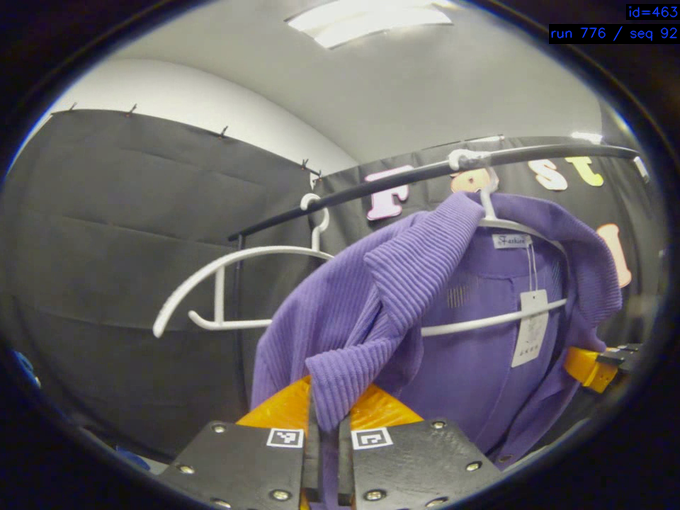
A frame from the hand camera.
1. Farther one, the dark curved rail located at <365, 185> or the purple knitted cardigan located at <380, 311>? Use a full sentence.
Between the dark curved rail located at <365, 185> and the purple knitted cardigan located at <380, 311>, the greater distance from the camera belongs to the dark curved rail.
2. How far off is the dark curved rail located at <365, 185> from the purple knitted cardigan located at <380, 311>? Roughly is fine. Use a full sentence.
The segment joining the purple knitted cardigan located at <380, 311> and the dark curved rail located at <365, 185> has a length of 21 centimeters.
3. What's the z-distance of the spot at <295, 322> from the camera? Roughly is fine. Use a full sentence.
In camera coordinates, the spot at <295, 322> has a depth of 14 centimeters.
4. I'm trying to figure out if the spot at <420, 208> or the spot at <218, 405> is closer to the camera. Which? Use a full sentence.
Checking the spot at <420, 208> against the spot at <218, 405>, the one with less depth is the spot at <218, 405>.
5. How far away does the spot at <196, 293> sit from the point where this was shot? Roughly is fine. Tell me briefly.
The spot at <196, 293> sits 74 centimeters from the camera.
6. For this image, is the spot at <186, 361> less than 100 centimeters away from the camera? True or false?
true
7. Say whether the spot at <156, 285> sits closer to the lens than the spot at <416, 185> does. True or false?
true
